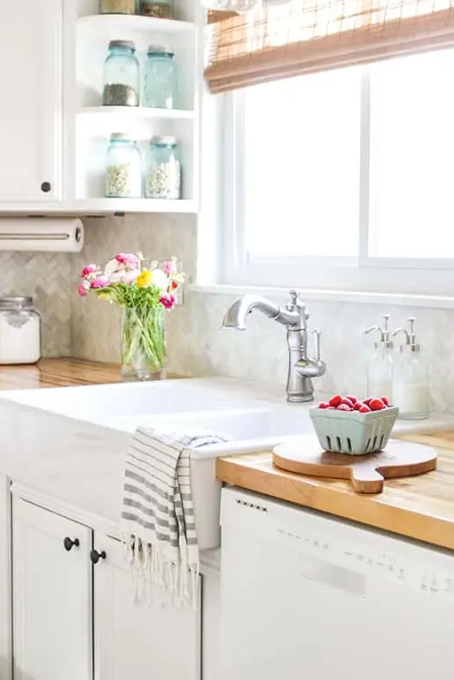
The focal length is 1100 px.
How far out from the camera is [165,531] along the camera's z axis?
83.2 inches

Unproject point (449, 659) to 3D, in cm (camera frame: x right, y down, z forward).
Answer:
(32, 46, 158)

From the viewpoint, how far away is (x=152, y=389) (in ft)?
10.1

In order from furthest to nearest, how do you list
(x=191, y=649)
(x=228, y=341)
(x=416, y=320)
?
(x=228, y=341)
(x=416, y=320)
(x=191, y=649)

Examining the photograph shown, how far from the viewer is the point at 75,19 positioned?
328 cm

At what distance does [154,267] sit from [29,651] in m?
1.11

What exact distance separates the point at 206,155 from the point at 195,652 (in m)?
1.62

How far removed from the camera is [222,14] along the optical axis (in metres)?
3.24

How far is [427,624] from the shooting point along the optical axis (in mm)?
1613

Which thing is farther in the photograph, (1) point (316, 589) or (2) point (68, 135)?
(2) point (68, 135)

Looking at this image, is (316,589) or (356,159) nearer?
(316,589)

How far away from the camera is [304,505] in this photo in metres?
1.88

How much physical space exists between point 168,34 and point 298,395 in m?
1.29

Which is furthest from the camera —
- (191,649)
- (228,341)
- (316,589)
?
(228,341)

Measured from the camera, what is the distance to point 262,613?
6.40 feet

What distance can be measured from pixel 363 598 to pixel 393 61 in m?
1.53

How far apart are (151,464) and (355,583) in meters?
0.55

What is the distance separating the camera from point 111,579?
98.6 inches

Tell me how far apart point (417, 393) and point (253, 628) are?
74 centimetres

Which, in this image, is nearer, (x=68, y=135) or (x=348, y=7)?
(x=348, y=7)

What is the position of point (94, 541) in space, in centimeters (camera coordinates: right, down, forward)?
(-31, 47, 256)

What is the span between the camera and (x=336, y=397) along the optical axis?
207 cm

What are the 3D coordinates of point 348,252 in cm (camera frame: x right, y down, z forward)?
(33, -24, 297)
